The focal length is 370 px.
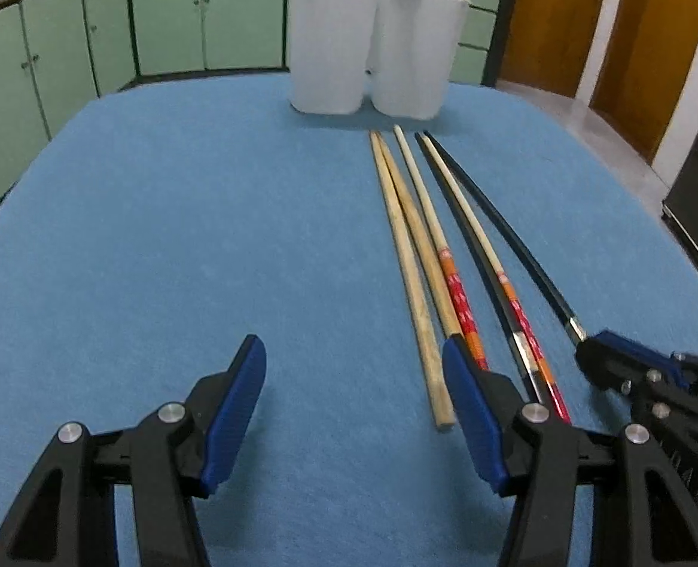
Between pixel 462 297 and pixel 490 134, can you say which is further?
pixel 490 134

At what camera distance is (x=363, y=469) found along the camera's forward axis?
0.119 meters

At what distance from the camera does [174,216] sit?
0.200 metres

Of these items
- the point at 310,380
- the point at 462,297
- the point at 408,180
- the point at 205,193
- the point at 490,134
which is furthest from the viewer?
the point at 490,134

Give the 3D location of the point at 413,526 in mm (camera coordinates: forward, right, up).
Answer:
(105, 21, -84)

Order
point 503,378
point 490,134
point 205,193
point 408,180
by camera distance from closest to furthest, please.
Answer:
point 503,378
point 205,193
point 408,180
point 490,134

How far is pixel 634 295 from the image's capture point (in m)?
0.182

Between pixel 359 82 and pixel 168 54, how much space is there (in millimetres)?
2070

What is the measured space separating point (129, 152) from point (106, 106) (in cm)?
15.5

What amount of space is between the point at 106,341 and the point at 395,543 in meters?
0.145

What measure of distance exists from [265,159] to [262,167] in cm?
1.2

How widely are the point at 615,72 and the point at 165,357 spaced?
3.131 m

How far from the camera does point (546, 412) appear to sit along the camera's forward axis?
0.244 feet

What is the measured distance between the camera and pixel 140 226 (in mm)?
193

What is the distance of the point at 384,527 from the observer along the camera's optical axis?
4.11 inches

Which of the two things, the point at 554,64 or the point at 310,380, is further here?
the point at 554,64

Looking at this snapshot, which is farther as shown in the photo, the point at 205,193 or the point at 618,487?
the point at 205,193

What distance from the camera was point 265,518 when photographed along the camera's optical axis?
0.341 feet

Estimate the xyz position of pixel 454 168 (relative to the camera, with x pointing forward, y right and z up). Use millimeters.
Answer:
(254, 78, 84)

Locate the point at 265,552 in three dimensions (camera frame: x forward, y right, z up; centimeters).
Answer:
(9.5, -2.8, -9.0)

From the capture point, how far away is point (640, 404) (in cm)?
9.8

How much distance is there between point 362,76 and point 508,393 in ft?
0.944

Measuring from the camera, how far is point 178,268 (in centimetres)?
17.4
